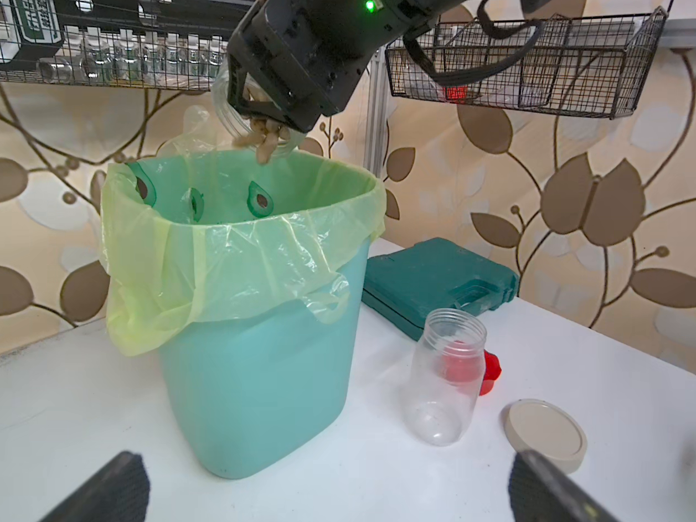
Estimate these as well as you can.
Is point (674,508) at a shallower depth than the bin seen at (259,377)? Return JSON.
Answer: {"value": false}
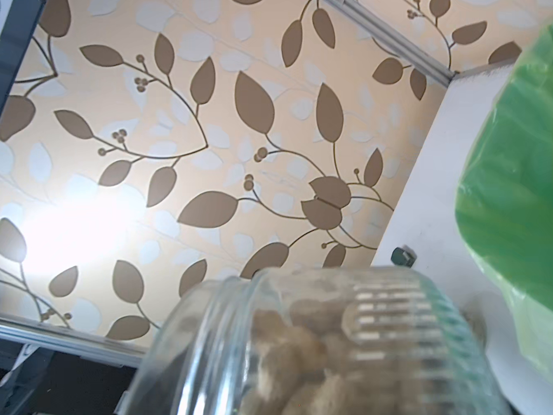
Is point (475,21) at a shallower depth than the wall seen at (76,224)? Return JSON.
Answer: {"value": true}
